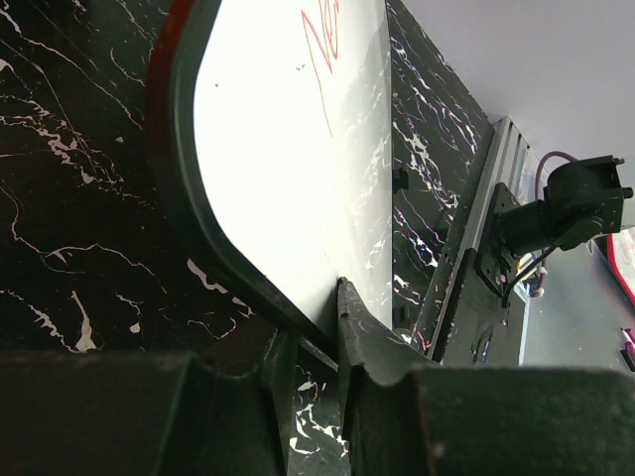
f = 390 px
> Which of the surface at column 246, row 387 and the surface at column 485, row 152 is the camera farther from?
the surface at column 485, row 152
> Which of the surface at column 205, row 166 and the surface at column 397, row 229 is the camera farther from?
the surface at column 397, row 229
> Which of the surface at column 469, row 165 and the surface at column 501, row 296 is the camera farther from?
the surface at column 469, row 165
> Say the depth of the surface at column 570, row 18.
0.59 meters
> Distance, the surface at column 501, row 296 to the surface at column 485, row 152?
0.26 meters
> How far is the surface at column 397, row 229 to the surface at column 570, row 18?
0.49 meters
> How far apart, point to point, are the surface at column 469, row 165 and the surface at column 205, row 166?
0.57 meters
